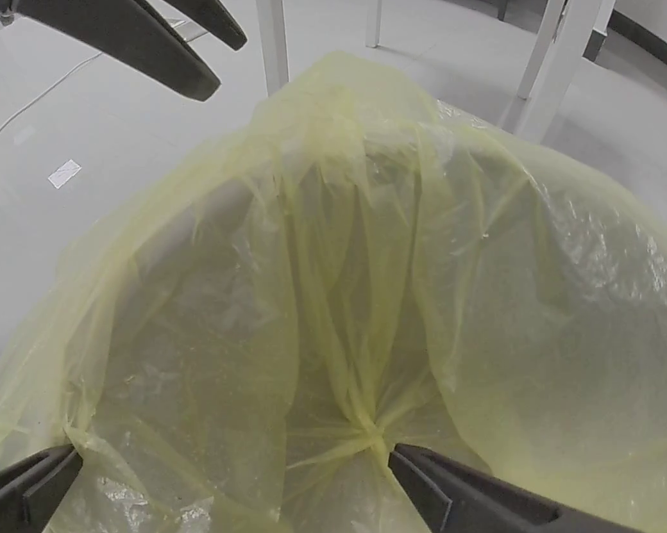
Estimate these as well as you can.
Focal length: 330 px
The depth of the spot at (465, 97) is 59 cm.
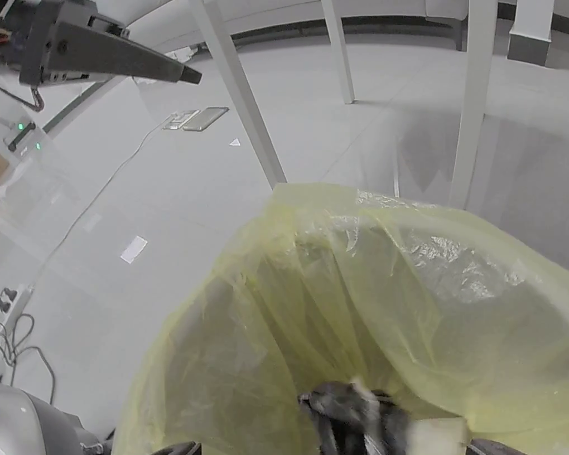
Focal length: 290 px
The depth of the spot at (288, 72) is 108 cm.
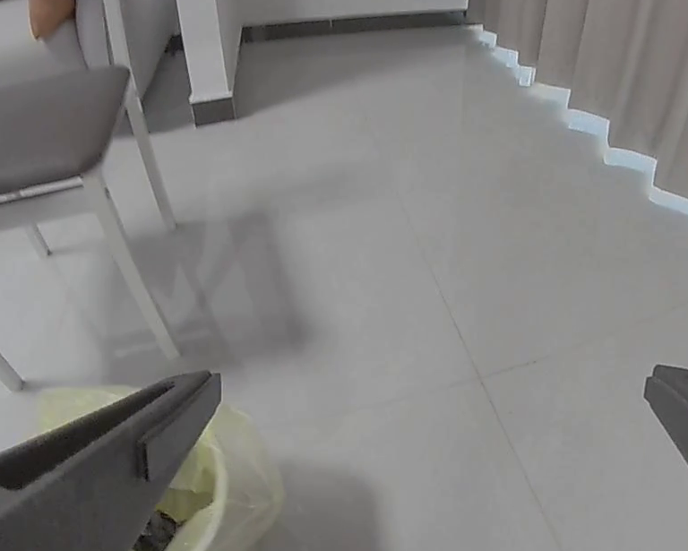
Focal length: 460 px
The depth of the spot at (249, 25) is 190 cm.
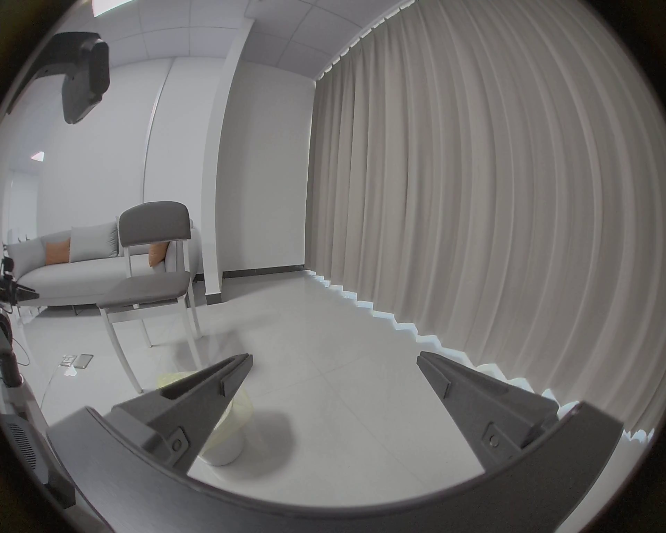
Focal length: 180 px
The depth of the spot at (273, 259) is 231 cm.
